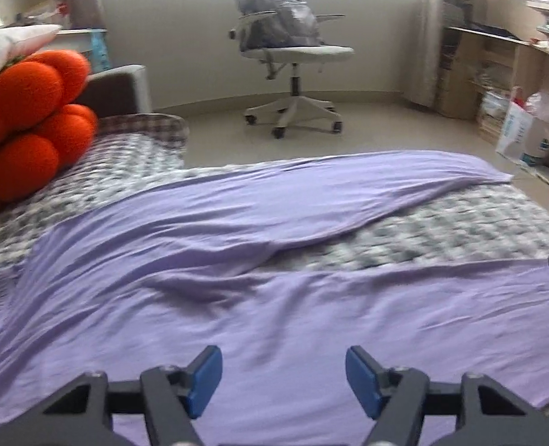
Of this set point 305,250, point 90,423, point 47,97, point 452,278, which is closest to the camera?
point 90,423

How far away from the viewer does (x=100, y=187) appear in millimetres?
424

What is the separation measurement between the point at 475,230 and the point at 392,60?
2448mm

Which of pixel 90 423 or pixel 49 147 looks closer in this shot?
pixel 90 423

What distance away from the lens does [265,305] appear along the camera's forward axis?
0.234 metres

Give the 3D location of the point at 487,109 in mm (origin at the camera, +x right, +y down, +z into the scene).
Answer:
(1332, -780, 1779)

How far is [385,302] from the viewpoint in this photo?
0.230 meters

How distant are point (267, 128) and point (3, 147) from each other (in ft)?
5.094

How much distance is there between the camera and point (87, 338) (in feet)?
0.670

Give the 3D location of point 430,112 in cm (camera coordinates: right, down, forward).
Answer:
(115.3, -87.2, 227.9)

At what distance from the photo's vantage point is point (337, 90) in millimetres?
2354

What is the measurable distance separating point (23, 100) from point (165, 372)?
568 millimetres

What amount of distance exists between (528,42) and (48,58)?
7.157ft

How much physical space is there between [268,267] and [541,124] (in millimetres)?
1899

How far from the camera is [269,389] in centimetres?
17.8

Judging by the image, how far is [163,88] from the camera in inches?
82.42

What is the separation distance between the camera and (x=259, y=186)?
390 mm

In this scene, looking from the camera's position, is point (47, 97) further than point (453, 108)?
No

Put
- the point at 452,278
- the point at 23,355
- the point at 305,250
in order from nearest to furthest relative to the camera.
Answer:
1. the point at 23,355
2. the point at 452,278
3. the point at 305,250

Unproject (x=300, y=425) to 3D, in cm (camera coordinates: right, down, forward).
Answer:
(1.4, 10.8, 15.9)

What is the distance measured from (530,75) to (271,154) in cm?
165.3

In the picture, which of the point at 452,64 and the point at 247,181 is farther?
the point at 452,64

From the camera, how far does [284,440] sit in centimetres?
15.1
